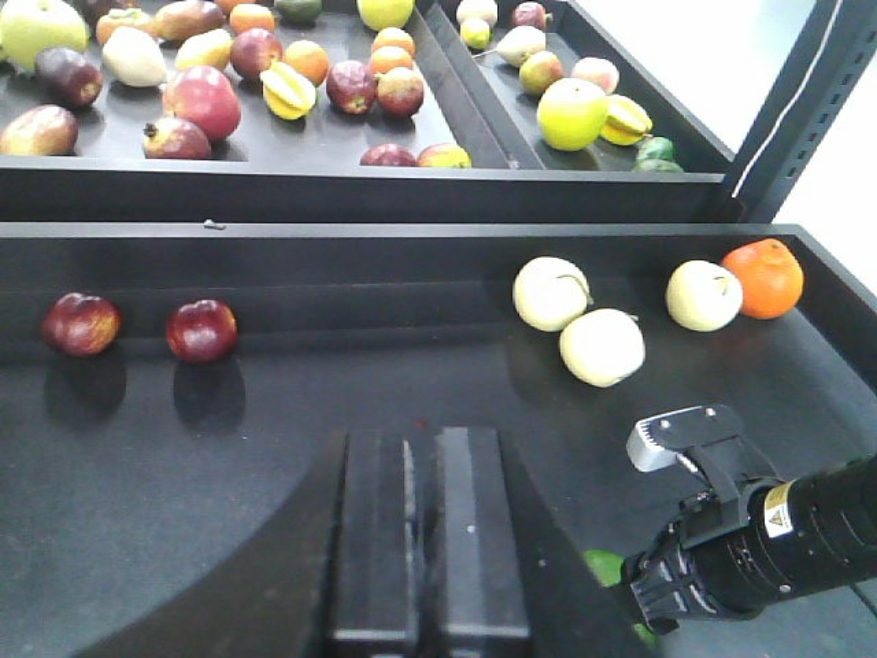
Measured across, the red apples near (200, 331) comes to 6.1 cm.
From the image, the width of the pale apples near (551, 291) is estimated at 7.9 cm.
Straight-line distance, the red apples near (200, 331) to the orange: 62.3 cm.
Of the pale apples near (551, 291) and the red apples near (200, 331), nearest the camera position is the red apples.
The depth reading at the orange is 78.3 cm.
